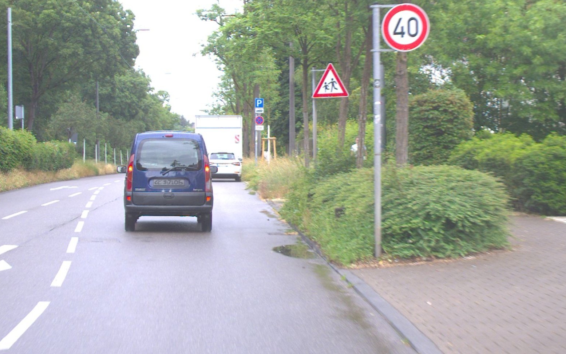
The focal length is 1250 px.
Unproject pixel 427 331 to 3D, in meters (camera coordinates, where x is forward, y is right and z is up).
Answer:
(10.09, 1.16, -1.23)

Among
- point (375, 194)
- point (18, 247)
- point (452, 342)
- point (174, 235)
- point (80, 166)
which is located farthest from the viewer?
point (80, 166)

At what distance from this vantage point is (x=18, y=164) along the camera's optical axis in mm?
49685

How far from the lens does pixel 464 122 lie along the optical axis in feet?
113

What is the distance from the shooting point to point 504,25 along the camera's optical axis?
38593mm

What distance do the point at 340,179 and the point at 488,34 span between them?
53.4 ft

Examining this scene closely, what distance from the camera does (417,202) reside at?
16007 millimetres

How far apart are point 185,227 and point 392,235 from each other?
27.3 feet

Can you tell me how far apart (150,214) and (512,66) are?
1932 centimetres

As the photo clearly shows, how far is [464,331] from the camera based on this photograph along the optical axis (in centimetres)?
982

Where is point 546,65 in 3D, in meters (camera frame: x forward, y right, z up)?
(38.10, 8.00, 3.37)

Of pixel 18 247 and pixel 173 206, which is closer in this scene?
pixel 18 247

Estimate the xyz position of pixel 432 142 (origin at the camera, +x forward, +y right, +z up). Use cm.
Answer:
(3428, 410, 94)

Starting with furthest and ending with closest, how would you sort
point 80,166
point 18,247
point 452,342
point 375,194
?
point 80,166
point 18,247
point 375,194
point 452,342

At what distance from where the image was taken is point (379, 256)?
51.5 ft

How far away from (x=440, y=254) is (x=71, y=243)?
21.8 ft

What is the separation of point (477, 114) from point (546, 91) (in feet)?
27.3

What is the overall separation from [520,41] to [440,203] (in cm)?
2365

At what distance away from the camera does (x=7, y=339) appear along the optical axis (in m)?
9.84

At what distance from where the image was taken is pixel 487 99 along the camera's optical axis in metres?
40.6

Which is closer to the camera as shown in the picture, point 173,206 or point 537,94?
point 173,206

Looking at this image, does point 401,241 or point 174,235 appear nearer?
point 401,241

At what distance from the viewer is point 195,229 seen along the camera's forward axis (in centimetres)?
2278
